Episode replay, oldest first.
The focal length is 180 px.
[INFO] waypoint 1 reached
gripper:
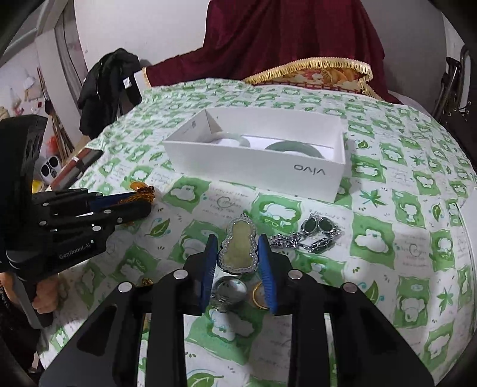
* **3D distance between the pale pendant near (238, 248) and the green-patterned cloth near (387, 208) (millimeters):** 146
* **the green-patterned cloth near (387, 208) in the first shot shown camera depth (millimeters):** 132
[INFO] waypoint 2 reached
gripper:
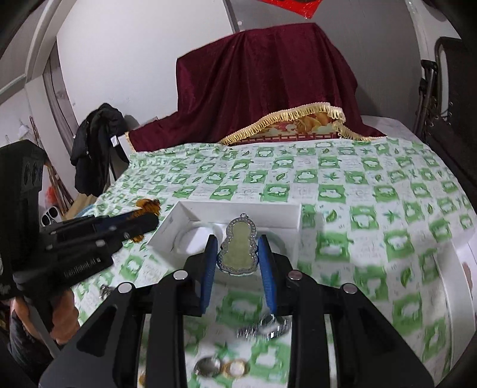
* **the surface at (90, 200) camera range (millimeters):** 1054
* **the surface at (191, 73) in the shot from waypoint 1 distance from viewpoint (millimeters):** 444
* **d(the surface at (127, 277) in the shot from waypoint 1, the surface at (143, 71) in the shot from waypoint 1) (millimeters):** 679
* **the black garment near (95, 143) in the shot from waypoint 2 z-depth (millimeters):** 791
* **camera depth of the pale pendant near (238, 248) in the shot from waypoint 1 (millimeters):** 128
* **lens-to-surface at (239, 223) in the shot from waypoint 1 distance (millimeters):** 145
